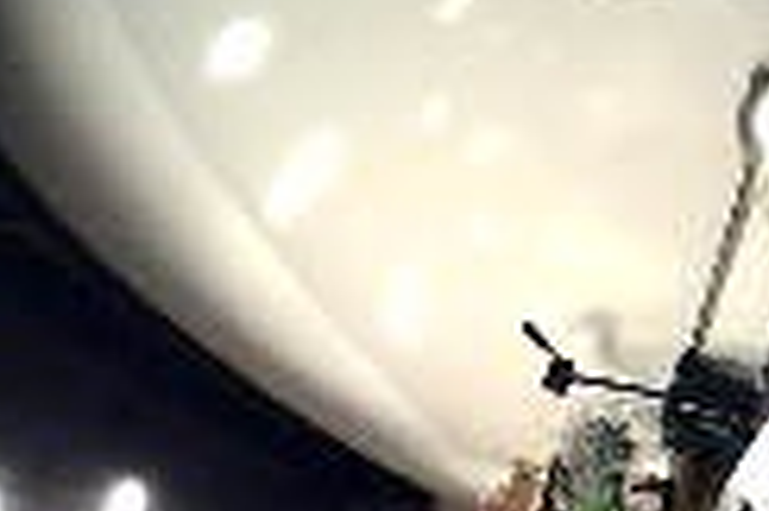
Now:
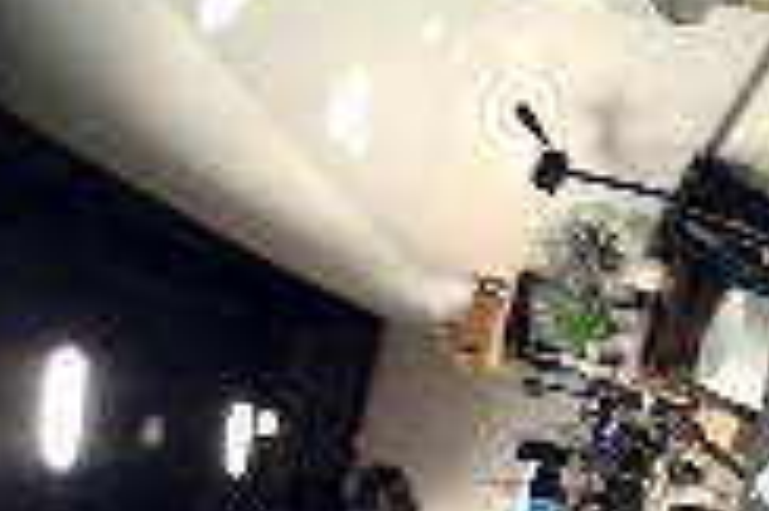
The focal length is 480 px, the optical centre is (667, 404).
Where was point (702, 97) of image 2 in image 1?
[677, 306]
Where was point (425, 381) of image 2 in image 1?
out of view
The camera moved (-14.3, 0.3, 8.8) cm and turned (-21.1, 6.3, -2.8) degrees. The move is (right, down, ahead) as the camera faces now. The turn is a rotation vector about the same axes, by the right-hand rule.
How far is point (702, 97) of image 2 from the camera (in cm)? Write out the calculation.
Match in image 1: (677, 306)
Lens distortion: too large to triangulate
Estimated depth ~ 86.7 cm
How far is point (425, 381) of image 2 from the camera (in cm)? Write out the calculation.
Match in image 1: out of view, so can't triangulate
Estimated depth ~ 615.8 cm
